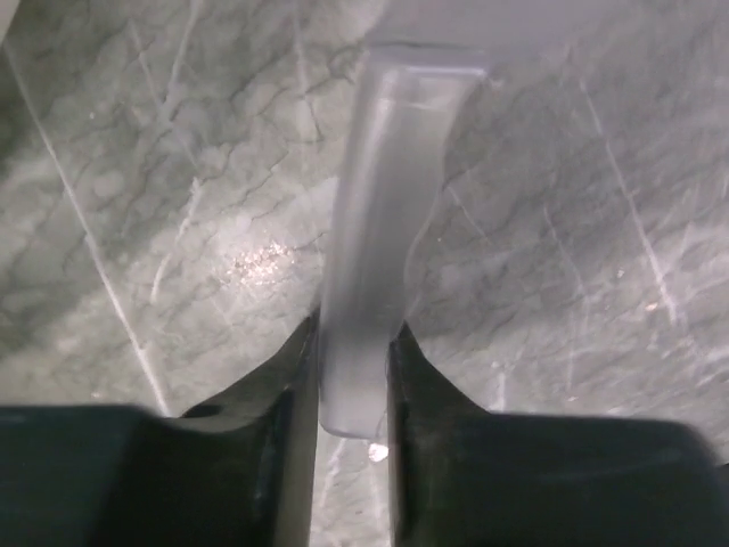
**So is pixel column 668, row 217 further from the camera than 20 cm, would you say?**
No.

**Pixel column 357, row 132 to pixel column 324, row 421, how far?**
It's about 10.6 cm.

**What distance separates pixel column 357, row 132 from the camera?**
I'd say 12.4 cm.

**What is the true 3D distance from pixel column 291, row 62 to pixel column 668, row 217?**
Estimated: 11.8 cm.

